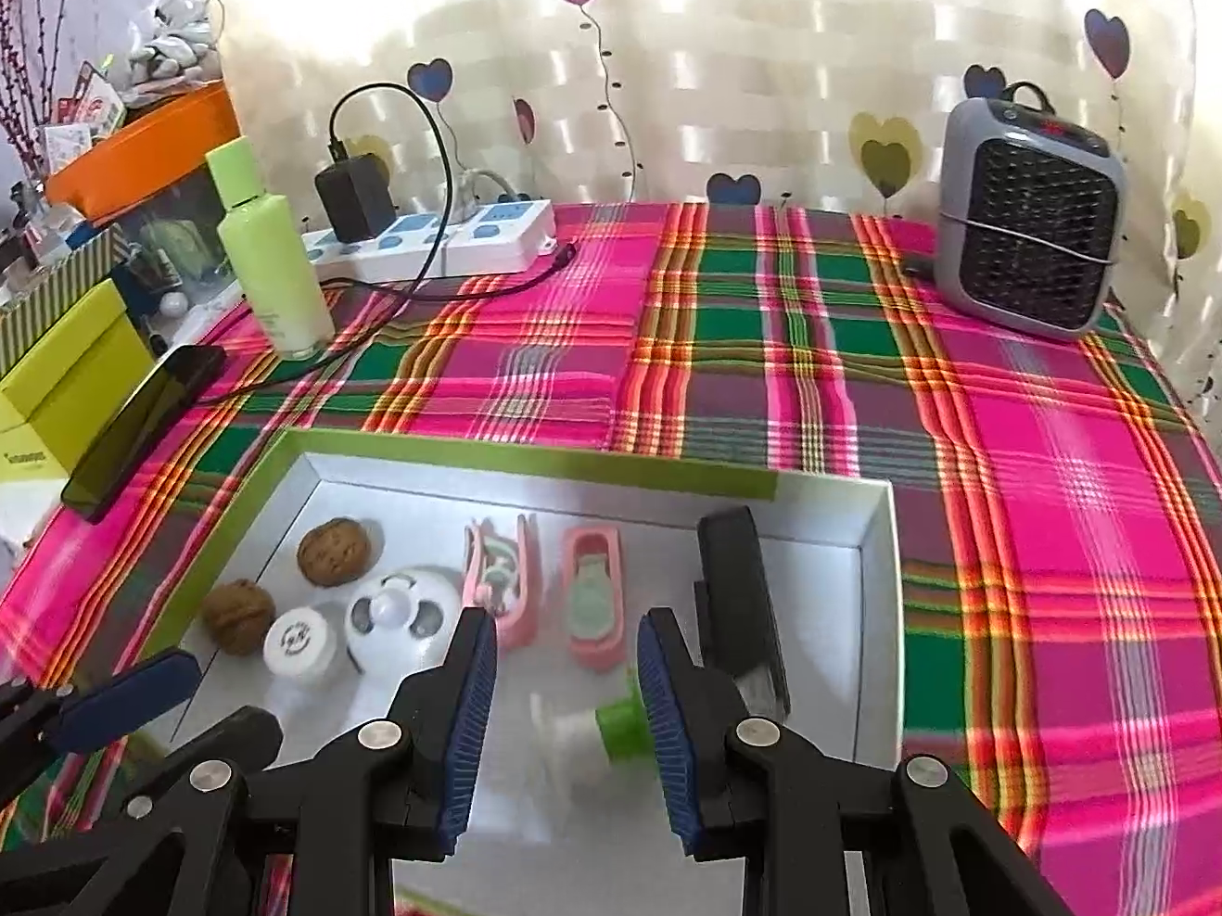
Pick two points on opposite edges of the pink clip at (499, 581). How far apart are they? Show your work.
Actual span: about 2.4 cm
Endpoints: (463, 582), (536, 581)
Span in the image = sqrt((536 - 463)^2 + (582 - 581)^2) = 73 px
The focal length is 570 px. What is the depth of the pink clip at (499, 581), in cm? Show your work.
Distance = focal length * actual span / span in the image = 570 * 2.4 / 73 = 18.7 cm
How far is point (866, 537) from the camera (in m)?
0.175
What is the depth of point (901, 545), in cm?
18.1
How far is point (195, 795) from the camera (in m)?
0.059
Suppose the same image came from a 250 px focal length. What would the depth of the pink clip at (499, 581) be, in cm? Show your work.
Distance = focal length * actual span / span in the image = 250 * 2.4 / 73 = 8.2 cm
